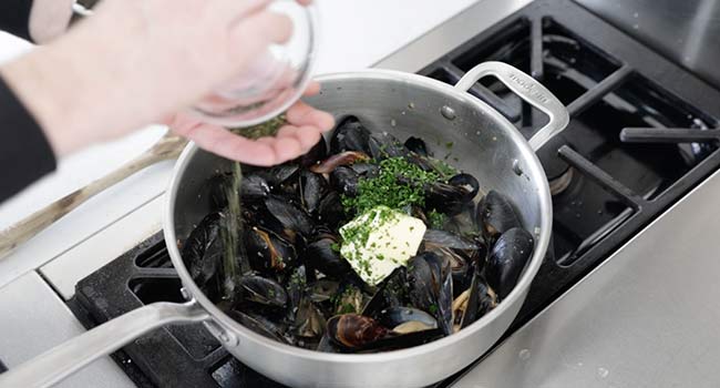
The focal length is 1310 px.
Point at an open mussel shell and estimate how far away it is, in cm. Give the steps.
Location: (508, 259)
Opposite edges: (495, 291), (522, 228)
Size in pixels = √((522 - 495)² + (291 - 228)²) = 69 px
Physical size ≈ 4.9 cm
Depth = focal length · physical size / size in pixels = 1310 · 4.9 / 69 = 93.0 cm
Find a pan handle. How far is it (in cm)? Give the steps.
Location: (524, 93)
Opposite edges: (479, 64), (565, 126)
Size in pixels = √((565 - 479)² + (126 - 64)²) = 106 px
Physical size ≈ 8.3 cm
Depth = focal length · physical size / size in pixels = 1310 · 8.3 / 106 = 102.6 cm
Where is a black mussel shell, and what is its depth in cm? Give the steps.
Location: (432, 287)
Opposite edges: (421, 253), (446, 333)
Size in pixels = √((446 - 421)² + (333 - 253)²) = 84 px
Physical size ≈ 6.0 cm
Depth = focal length · physical size / size in pixels = 1310 · 6.0 / 84 = 93.6 cm
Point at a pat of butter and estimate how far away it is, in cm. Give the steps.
Location: (380, 242)
Opposite edges: (346, 258), (422, 222)
Size in pixels = √((422 - 346)² + (258 - 222)²) = 84 px
Physical size ≈ 6.2 cm
Depth = focal length · physical size / size in pixels = 1310 · 6.2 / 84 = 96.7 cm
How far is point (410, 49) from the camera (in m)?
1.189
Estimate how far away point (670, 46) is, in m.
1.216
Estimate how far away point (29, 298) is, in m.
1.004
